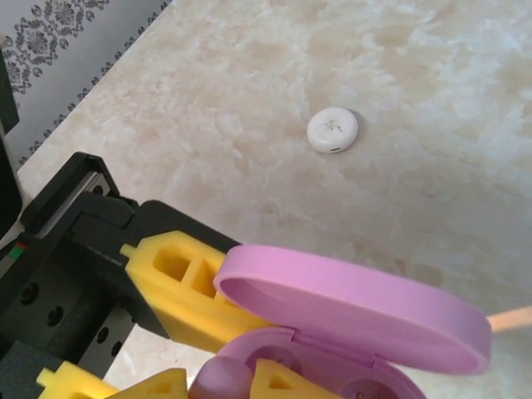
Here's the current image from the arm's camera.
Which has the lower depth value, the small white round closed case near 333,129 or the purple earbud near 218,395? The purple earbud
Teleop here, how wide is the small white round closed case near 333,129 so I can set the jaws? 1.9 in
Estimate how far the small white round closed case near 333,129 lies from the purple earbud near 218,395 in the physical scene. 13.8 in
